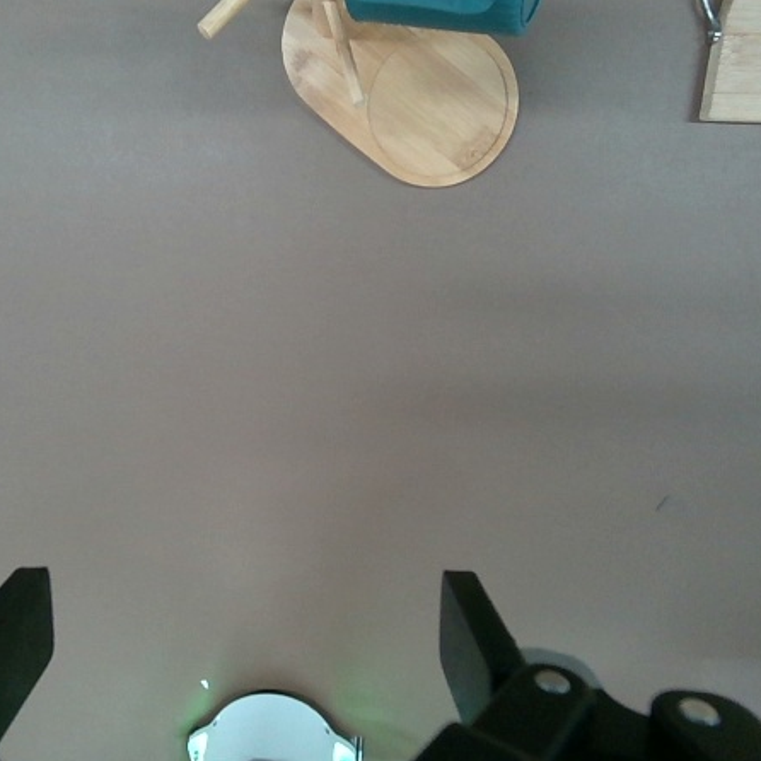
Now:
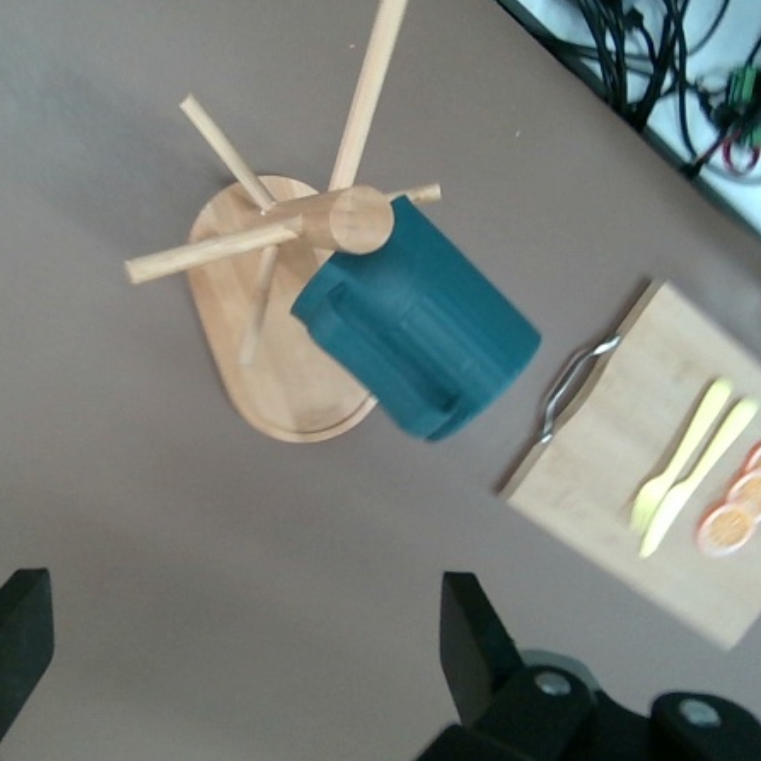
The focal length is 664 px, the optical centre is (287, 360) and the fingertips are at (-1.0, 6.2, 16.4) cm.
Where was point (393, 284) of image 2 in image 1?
out of view
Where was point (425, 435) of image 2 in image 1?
[481, 13]
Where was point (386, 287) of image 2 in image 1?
out of view
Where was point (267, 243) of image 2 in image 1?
out of view
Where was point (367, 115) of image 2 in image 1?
out of view
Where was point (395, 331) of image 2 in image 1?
out of view
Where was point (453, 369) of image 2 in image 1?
out of view
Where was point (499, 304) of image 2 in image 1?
out of view
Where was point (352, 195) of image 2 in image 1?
out of view
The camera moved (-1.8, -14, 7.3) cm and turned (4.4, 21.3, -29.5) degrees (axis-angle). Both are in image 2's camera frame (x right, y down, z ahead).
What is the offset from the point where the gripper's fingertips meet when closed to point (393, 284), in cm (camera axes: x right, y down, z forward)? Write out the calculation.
Match in image 1: out of view, so can't triangulate
Depth ≈ 29.4 cm
Right of the camera = (x - centre x) * depth / focal length = (393 - 287) * 29.4 / 664 = 4.7 cm
Down from the camera = (y - centre y) * depth / focal length = (284 - 360) * 29.4 / 664 = -3.4 cm
Offset = (right, down, depth) - fingertips = (4.7, -3.4, 29.4) - (-1.0, 6.2, 16.4) = (5.7, -9.6, 13.0) cm
Between the fingers? no
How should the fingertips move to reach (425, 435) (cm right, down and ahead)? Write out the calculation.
Match in image 1: (481, 13)
Lens distortion: small
Without the rotation = (481, 13) rotated by (-4.4, -21.3, 29.5) degrees = (355, 163)
Parallax in y = 163 - 435 = -272 px
Pixels from centre = 163 - 360 = -197 px
Depth = (focal length * move down - pixels from centre * move ahead) / parallax = (664 * (-14) - (-197) * 7.3) / (-272) = (-9296 - (-1438.1)) / (-272) = -7857.9 / (-272) = 28.9 cm
Right of the camera = (x - centre x) * depth / focal length = (425 - 287) * 28.9 / 664 = 6.0 cm
Down from the camera = (y - centre y) * depth / focal length = (435 - 360) * 28.9 / 664 = 3.3 cm
Offset = (right, down, depth) - fingertips = (6.0, 3.3, 28.9) - (-1.0, 6.2, 16.4) = (7.0, -2.9, 12.5) cm
Between the fingers? no
